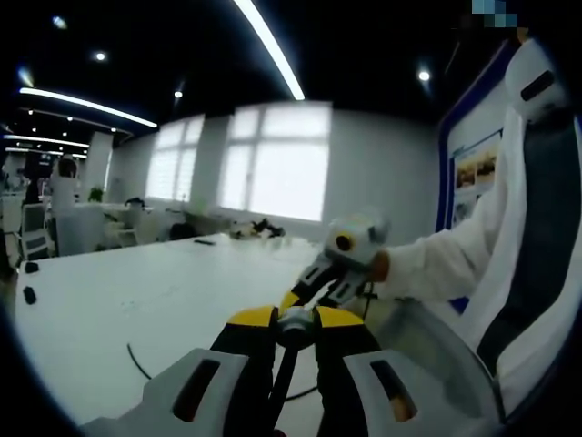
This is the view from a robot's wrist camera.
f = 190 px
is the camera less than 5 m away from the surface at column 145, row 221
Yes.
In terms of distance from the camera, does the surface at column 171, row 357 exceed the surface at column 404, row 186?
No.
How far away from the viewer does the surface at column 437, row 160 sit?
Roughly 2.00 m from the viewpoint.
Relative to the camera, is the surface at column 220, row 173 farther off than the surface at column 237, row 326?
Yes.
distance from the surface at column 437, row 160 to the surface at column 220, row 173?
Somewhere around 3.23 m.
